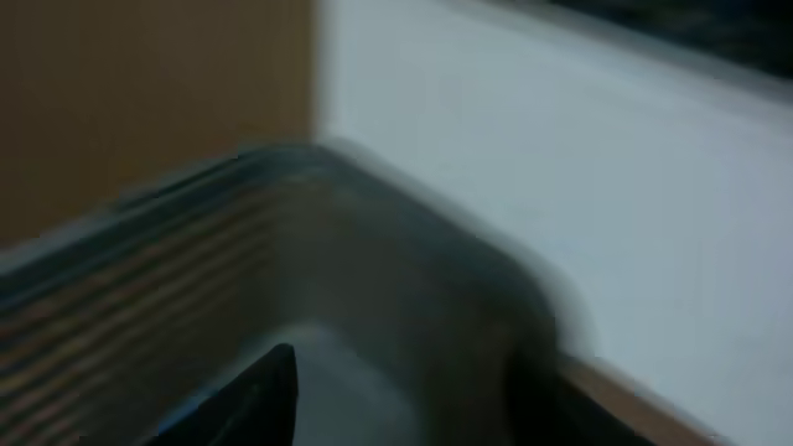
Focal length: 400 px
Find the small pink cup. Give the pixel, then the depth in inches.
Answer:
This image doesn't seem to have a small pink cup in it.
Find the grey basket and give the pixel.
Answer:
(408, 248)
